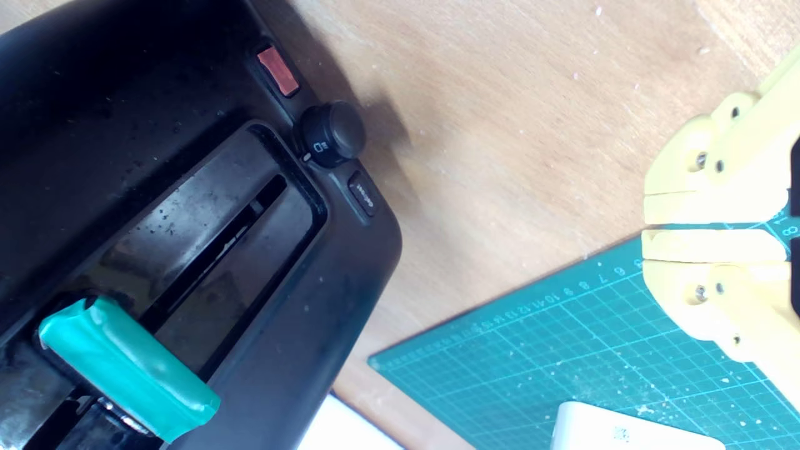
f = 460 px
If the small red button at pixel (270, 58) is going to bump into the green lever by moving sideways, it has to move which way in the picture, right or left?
left

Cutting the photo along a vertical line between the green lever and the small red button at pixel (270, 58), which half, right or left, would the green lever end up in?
left

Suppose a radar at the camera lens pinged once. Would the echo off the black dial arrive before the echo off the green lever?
no

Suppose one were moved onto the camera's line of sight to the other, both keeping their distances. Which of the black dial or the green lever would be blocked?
the black dial

